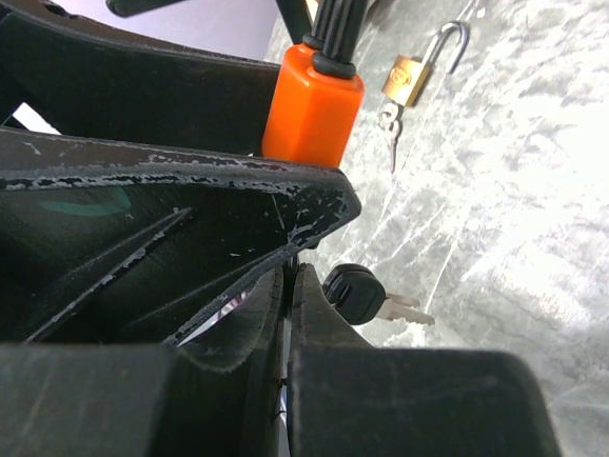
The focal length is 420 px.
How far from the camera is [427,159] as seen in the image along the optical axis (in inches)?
11.28

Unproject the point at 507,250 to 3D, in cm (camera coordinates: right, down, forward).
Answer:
(10.7, 1.1, 21.6)

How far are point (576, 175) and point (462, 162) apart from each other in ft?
0.24

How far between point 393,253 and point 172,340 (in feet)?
0.73

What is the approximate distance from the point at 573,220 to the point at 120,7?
39.5cm

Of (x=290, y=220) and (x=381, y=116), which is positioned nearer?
(x=290, y=220)

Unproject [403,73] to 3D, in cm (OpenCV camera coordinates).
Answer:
(7.5, -11.9, 31.2)

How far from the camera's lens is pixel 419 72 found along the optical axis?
301 millimetres

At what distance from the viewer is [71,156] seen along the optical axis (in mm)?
73

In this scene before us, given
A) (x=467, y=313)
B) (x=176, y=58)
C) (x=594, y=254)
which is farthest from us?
(x=467, y=313)

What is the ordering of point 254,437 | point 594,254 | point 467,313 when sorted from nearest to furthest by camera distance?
point 254,437
point 594,254
point 467,313

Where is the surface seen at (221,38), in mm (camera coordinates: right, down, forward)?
(-145, -333, 715)

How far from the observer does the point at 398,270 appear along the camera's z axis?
292 millimetres

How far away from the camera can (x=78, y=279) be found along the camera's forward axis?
0.09 m

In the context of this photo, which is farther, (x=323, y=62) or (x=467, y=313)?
(x=467, y=313)

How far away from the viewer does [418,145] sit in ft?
0.98

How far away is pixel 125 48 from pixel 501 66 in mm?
217

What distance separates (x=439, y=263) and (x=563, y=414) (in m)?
0.10

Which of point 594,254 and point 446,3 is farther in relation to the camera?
point 446,3

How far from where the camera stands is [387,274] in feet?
0.99

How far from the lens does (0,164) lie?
0.07 metres

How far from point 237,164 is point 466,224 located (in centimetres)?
19.5

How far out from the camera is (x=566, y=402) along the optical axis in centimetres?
17.6
